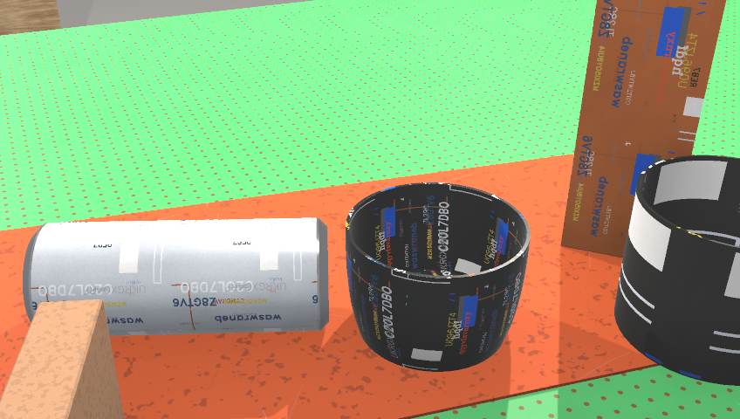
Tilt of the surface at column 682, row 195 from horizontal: 90°
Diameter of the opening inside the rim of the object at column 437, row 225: 8.0 centimetres
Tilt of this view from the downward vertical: 60°
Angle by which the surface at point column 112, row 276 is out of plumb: 35°
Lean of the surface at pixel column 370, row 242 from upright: 4°
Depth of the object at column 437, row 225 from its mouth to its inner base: 4.9 centimetres
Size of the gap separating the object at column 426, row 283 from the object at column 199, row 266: 0.8 centimetres
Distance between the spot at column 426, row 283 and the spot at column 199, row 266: 10.1 centimetres
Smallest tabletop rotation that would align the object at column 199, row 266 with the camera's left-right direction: 3°
